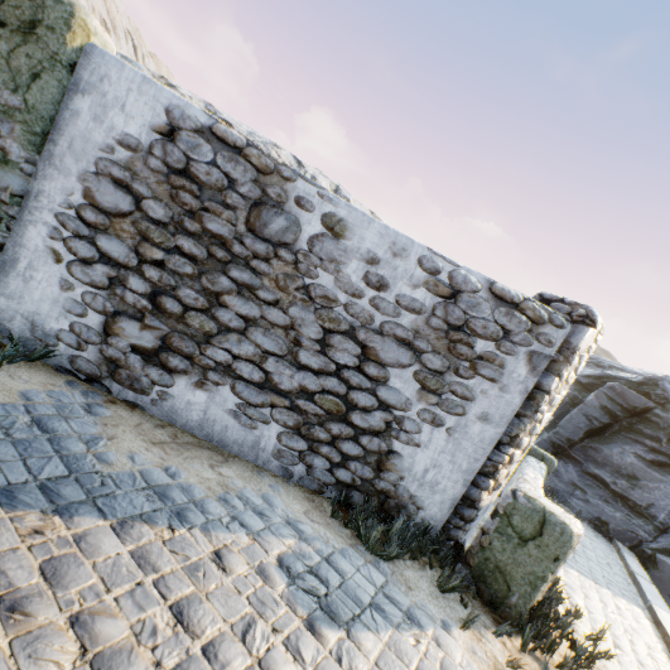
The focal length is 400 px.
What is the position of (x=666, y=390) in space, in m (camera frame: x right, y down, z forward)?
(9.69, 1.66, 12.33)

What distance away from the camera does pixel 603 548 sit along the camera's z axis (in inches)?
359

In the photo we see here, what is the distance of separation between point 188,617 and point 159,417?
2.36 meters

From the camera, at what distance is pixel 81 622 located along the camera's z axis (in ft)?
6.27

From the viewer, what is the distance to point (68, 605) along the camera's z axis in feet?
6.42

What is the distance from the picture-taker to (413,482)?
15.0 ft

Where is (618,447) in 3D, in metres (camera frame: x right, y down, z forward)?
(8.08, 3.24, 11.87)

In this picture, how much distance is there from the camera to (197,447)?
4.07 m

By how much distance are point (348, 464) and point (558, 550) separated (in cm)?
218

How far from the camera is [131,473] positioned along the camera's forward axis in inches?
124

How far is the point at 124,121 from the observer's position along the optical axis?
3.82 m

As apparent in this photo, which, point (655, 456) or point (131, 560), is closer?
point (131, 560)

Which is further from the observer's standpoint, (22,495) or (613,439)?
(613,439)

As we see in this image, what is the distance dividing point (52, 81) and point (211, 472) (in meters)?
3.86

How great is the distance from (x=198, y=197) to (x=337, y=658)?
3986mm

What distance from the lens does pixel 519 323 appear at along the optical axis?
14.4ft

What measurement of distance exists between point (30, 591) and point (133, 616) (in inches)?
20.8

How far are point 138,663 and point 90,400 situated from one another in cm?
262

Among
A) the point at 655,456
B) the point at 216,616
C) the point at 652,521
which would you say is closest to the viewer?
the point at 216,616

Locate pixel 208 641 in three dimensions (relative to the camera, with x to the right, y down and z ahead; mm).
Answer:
(-720, 1742, 2178)

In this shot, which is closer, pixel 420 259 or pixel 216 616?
pixel 216 616

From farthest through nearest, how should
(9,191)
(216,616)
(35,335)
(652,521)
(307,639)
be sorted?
(652,521) > (35,335) > (9,191) > (307,639) > (216,616)

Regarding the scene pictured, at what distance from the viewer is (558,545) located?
396 cm
